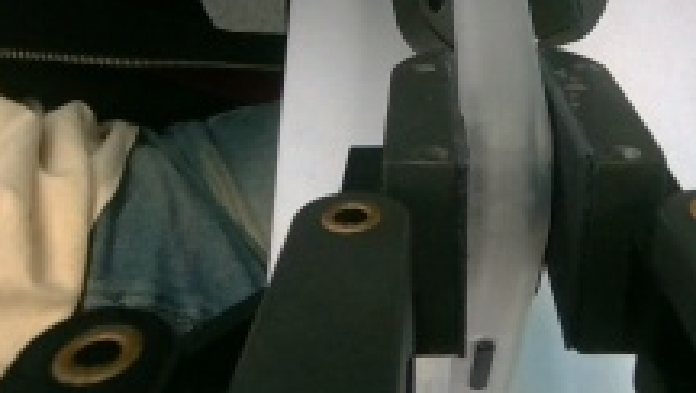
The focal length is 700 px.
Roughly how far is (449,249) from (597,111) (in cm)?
2.6

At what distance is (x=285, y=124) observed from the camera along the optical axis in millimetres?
311

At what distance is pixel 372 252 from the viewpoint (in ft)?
0.225

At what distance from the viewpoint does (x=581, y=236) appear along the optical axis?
0.075m

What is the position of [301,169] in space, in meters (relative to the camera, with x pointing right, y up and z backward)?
(-0.018, 0.012, -0.297)

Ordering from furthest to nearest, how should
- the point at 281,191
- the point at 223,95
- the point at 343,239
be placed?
the point at 223,95 → the point at 281,191 → the point at 343,239

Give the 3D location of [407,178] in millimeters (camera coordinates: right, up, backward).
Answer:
(7, 2, -77)

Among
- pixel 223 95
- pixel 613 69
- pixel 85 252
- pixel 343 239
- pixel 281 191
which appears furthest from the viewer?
pixel 223 95

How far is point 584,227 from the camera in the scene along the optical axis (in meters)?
0.075

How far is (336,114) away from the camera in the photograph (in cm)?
30.0

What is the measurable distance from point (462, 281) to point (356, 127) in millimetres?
216

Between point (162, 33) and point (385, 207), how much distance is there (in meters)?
0.334

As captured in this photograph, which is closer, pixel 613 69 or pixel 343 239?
pixel 343 239

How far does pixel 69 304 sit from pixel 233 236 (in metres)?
0.078

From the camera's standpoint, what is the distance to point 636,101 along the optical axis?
239mm

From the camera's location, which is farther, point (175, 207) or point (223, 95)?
point (223, 95)

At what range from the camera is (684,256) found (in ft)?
0.208

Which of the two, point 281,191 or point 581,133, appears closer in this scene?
point 581,133

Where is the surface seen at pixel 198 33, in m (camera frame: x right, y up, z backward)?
(-0.082, 0.090, -0.394)

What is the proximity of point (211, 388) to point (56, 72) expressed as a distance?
32.2 centimetres

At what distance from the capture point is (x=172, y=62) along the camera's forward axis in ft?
1.230

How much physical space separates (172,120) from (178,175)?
0.073 m

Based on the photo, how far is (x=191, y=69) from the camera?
410mm
